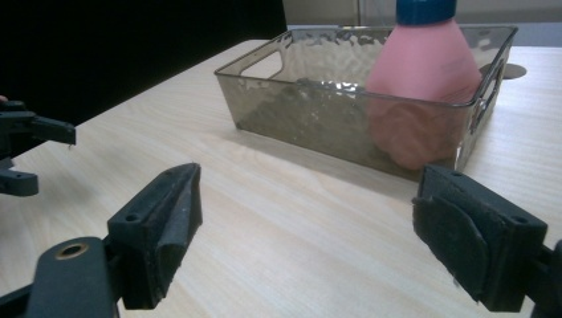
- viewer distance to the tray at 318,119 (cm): 26.5
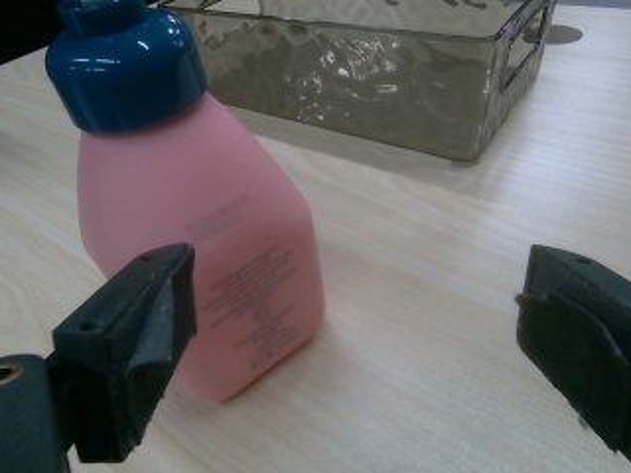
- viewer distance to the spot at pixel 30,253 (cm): 25.5
